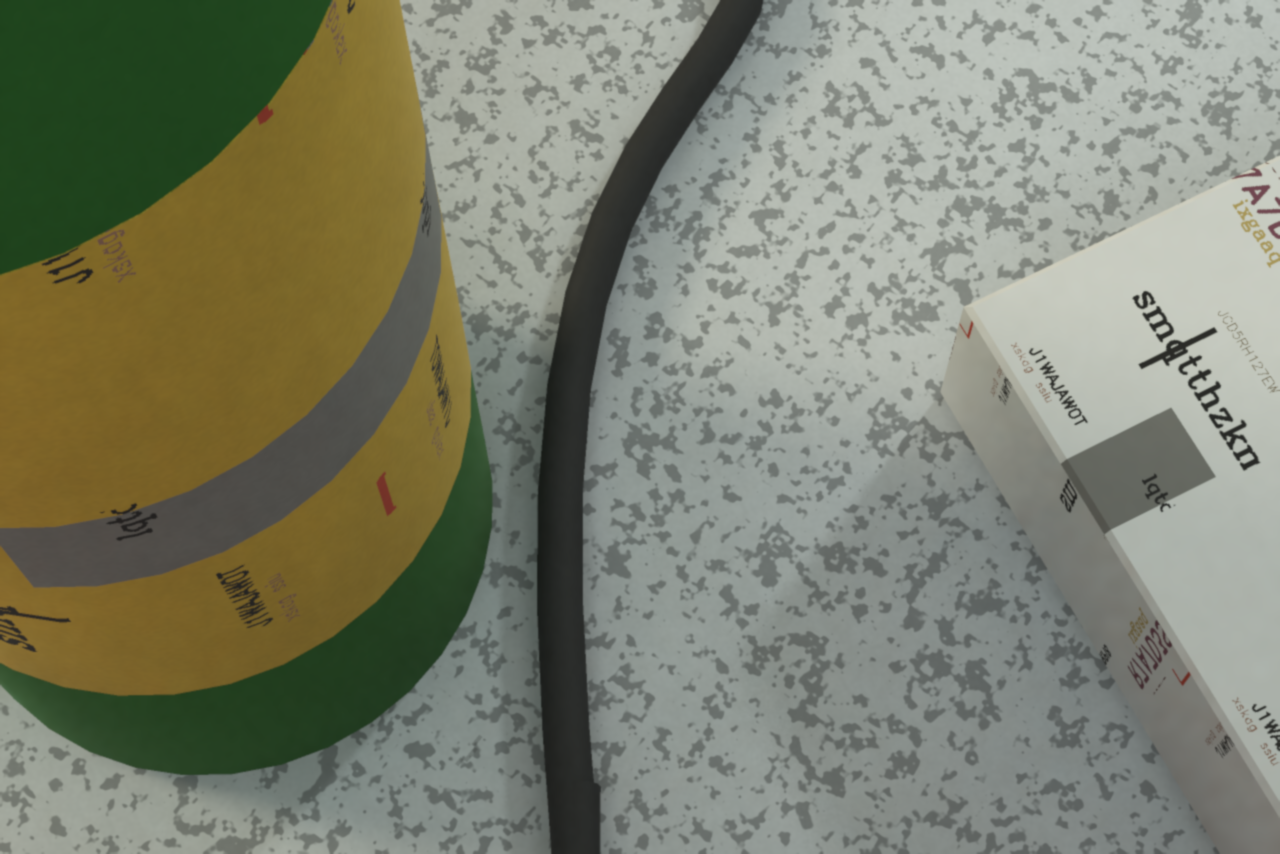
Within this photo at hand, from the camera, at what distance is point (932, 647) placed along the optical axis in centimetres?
32.2

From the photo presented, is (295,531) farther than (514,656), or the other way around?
(514,656)

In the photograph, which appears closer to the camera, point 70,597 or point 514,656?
point 70,597

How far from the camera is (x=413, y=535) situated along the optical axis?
0.281 meters

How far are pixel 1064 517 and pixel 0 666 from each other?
0.136m

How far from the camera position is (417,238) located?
0.779 feet

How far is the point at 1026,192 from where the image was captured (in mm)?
348

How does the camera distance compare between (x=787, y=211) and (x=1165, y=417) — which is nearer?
(x=1165, y=417)

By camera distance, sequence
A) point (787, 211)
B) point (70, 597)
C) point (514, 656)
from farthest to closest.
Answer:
1. point (787, 211)
2. point (514, 656)
3. point (70, 597)

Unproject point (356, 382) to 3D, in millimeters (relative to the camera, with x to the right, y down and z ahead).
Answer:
(-28, -4, 235)

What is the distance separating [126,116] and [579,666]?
0.160 m

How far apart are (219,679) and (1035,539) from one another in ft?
0.376

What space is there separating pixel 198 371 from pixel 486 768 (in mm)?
122

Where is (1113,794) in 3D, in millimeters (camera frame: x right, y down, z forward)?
(63, 49, 315)

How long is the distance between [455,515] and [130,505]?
0.077m

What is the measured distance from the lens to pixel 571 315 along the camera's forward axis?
335 millimetres

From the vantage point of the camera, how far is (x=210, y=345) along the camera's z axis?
0.204 meters

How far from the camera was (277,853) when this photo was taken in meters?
0.313

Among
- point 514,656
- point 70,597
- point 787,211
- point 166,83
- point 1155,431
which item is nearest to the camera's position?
point 166,83

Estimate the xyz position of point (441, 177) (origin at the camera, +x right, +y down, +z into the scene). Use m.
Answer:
(-0.029, -0.037, 0.350)

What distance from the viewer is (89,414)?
204 millimetres

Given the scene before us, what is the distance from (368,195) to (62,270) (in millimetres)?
39

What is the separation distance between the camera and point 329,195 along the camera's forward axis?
0.670 ft
